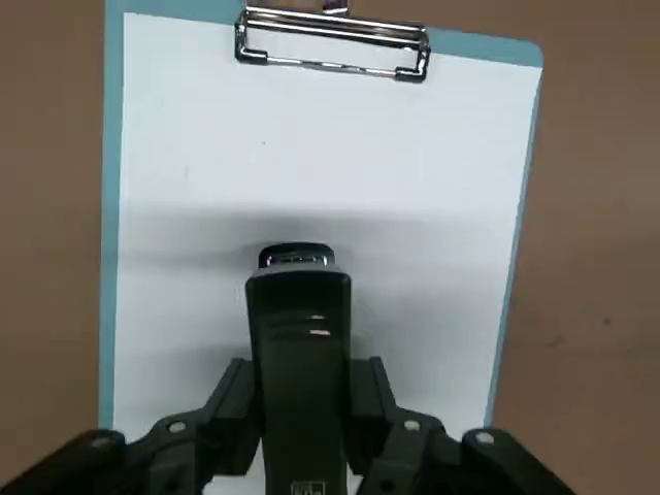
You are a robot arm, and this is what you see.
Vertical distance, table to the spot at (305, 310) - 9 centimetres.
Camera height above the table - 21 centimetres.
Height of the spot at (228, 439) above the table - 11 centimetres.
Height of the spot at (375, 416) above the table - 11 centimetres.
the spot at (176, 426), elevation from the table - 11 centimetres.
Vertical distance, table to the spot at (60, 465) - 13 centimetres.
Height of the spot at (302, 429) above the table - 9 centimetres.
